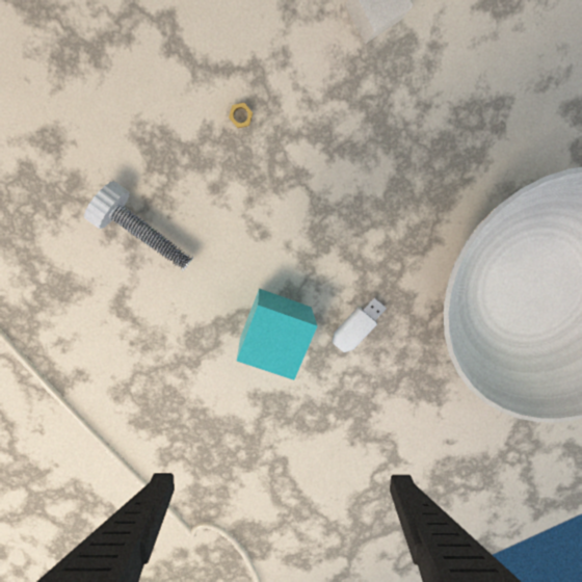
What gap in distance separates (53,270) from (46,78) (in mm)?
117

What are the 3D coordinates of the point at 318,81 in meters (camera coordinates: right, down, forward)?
(0.017, -0.128, 0.266)

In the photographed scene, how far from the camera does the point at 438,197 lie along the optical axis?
289mm

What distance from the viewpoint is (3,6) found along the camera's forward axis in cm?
24.7

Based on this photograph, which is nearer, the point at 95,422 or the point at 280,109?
the point at 280,109

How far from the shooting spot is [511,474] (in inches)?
13.80

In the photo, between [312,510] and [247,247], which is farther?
[312,510]

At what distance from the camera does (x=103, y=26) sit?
25.2 cm

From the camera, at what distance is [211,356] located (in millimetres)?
310

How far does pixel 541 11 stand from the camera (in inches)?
10.32

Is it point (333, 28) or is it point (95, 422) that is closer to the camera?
point (333, 28)

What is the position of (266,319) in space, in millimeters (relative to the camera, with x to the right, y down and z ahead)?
(-15, 17, 264)

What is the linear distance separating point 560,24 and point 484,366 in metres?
0.218

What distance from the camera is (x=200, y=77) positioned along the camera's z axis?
262mm

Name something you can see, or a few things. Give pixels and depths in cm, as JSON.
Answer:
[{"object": "plug", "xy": [358, 325], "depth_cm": 30.0}, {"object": "bowl", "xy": [523, 302], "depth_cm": 30.7}, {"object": "nut", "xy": [240, 107], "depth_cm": 26.3}, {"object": "bolt", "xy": [113, 210], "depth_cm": 26.1}, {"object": "block", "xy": [276, 335], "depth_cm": 26.7}]

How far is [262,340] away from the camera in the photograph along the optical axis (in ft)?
0.878

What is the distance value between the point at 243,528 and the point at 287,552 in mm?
44

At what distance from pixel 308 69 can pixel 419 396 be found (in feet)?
0.782
